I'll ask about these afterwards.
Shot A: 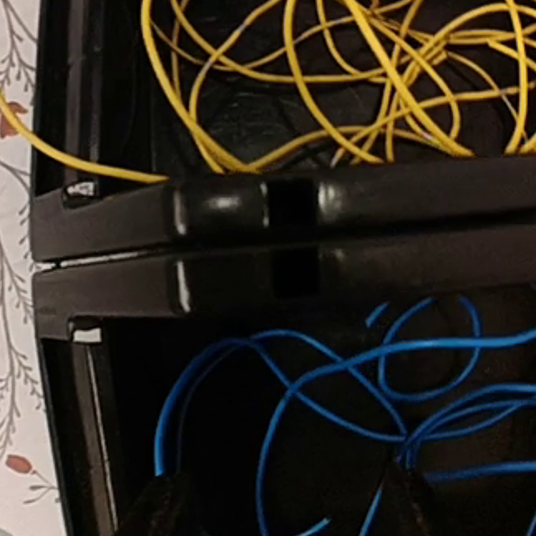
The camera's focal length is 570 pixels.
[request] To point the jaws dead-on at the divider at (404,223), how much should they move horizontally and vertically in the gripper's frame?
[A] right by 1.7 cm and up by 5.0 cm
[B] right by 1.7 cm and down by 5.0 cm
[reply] A
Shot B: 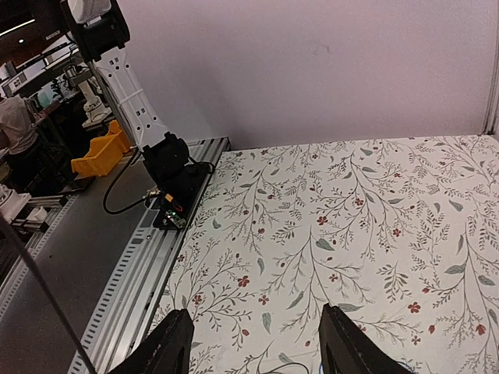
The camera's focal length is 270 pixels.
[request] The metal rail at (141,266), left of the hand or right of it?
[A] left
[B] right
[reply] A
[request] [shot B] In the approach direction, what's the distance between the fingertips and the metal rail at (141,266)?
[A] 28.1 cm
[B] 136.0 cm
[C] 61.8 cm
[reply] A
